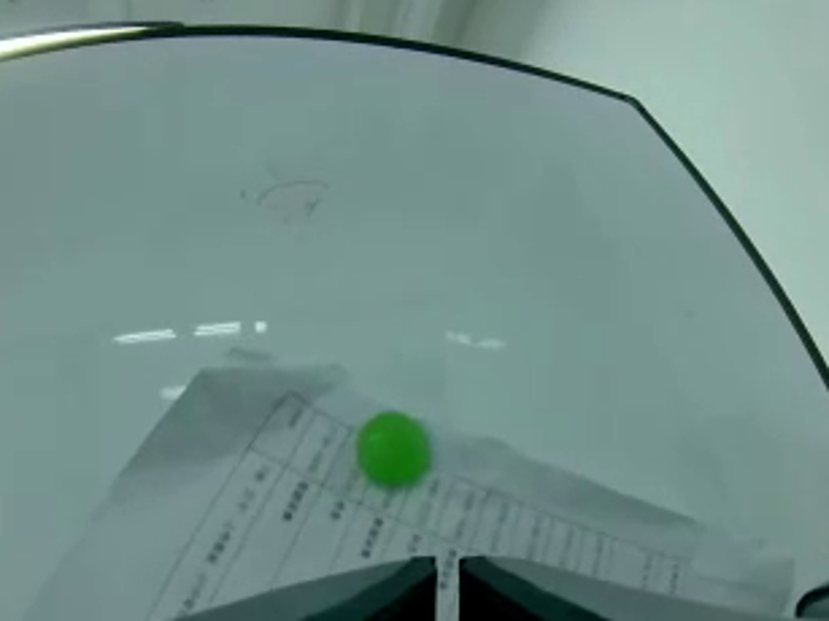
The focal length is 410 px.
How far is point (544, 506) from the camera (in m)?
0.176
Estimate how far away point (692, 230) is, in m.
0.350
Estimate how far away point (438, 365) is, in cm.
19.6
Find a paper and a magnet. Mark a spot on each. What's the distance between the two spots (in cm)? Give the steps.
Paper: pixel (257, 481), depth ≈ 14.6 cm
Magnet: pixel (390, 454), depth ≈ 16.2 cm
Offset in the image plane ≈ 5.1 cm
Depth offset = 16.2 - 14.6 = 1.6 cm
Total distance = √(offset in the image plane² + depth offset²) = √(5.1² + 1.6²) = 5.3 cm
